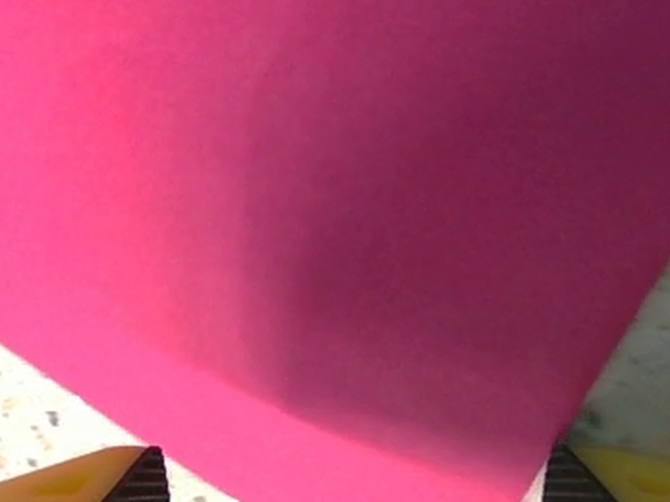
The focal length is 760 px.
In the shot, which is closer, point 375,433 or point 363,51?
point 363,51

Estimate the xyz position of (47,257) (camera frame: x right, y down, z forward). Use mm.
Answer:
(-45, 1, 119)

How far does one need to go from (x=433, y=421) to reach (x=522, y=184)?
0.117 feet

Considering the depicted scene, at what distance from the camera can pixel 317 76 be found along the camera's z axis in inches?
3.42

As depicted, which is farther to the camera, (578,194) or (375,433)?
(375,433)

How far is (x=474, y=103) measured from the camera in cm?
8.1

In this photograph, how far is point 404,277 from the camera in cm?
9.3

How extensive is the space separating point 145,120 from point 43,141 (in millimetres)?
20

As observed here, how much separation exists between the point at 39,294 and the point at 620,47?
0.095 metres

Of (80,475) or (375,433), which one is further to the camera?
(375,433)

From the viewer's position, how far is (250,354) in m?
0.109

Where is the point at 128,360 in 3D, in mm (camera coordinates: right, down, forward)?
(-32, 17, 121)

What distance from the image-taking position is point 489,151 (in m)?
0.082

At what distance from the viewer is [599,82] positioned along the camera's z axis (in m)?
0.074

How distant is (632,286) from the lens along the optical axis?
8.2cm

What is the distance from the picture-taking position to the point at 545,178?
0.081 m

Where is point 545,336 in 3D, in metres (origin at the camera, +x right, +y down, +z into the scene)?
(0.025, 0.010, 0.088)

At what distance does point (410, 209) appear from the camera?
0.292ft

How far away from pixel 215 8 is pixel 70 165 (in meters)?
0.035

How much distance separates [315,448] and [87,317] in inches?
1.64
